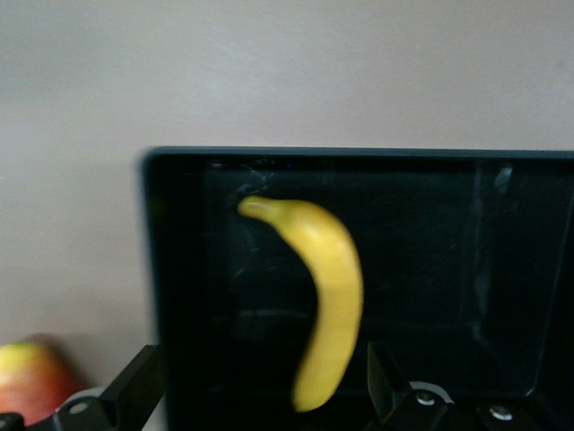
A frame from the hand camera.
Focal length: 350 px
[request] If detections are sorted by top-left-origin y in descending order, which comes first, the apple seen at (39, 381) or the banana seen at (314, 233)?
[reply] The apple
[request] After a horizontal flip of the picture, would the apple seen at (39, 381) sit further to the right or left than the banana seen at (314, 233)?
[reply] Right
[request] To set a block down between the banana seen at (314, 233) and the apple seen at (39, 381) in the image, which side of the banana seen at (314, 233) should it go on, right or left?
[reply] Left
[request] Is the box seen at (463, 235) closer to the image's left edge than to its right edge?
[reply] No
[request] Trimming the picture strip by strip from its bottom, does the apple seen at (39, 381) survive longer than the banana seen at (314, 233)?
[reply] No
